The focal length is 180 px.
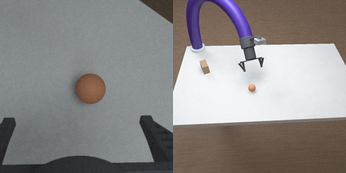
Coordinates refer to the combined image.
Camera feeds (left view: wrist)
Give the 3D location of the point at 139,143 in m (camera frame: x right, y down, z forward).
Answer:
(0.076, 0.081, 0.265)

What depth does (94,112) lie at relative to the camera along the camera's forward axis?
256mm

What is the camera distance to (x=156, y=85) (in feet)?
0.953

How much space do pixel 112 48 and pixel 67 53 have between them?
72 mm

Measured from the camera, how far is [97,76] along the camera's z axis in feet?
0.754

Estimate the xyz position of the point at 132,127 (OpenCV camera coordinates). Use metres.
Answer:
(0.067, 0.058, 0.267)

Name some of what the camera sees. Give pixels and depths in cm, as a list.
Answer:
- ball (90, 88): 21.9 cm

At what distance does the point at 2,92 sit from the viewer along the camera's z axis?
0.228 metres

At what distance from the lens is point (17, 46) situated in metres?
0.244

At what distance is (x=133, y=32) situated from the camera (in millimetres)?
298

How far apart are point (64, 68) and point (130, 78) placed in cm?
10.2

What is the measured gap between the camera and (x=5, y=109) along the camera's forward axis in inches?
8.88

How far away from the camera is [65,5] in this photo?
27.4 centimetres

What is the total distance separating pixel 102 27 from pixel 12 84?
0.157 m
